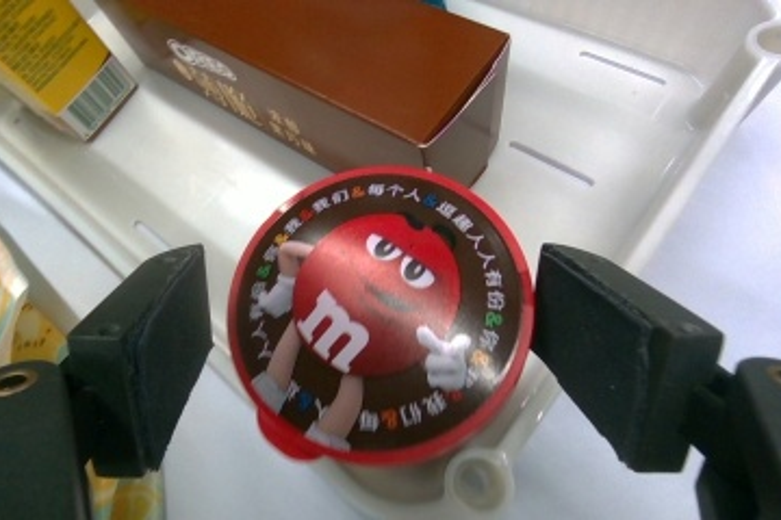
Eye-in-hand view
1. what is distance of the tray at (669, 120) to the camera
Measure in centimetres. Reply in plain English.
Maybe 17.9 cm.
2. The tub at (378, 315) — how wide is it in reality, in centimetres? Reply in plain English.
Approximately 5.5 cm.
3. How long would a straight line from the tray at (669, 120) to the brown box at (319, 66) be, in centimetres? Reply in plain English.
It's about 13.5 cm.
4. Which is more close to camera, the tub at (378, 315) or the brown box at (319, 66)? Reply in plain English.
The tub, it seems.
